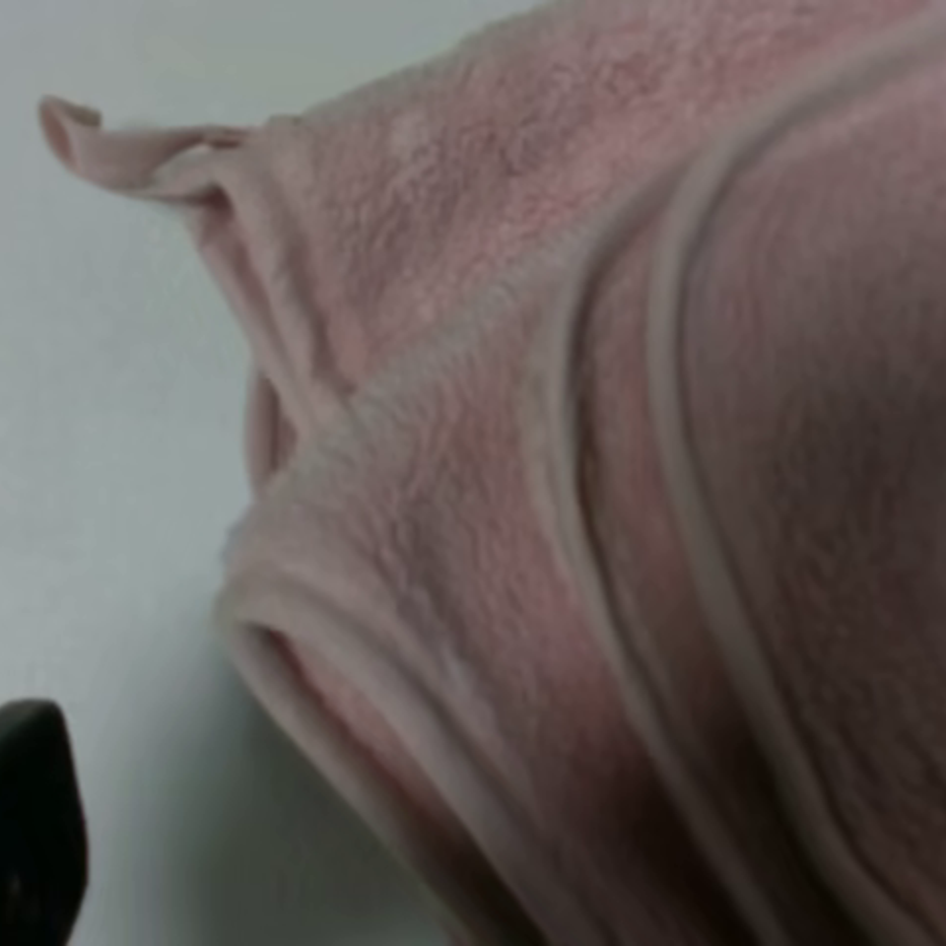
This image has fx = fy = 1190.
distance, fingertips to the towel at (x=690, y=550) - 0.04m
